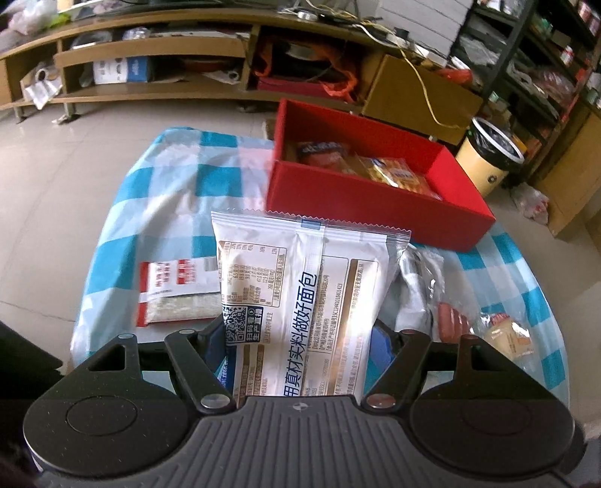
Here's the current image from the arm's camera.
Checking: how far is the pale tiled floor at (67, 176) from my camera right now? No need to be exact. 58 cm.
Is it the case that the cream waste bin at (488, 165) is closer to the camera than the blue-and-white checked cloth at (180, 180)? No.
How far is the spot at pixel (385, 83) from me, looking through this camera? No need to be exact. 74 cm.
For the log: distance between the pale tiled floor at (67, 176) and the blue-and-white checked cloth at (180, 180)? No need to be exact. 63 cm.
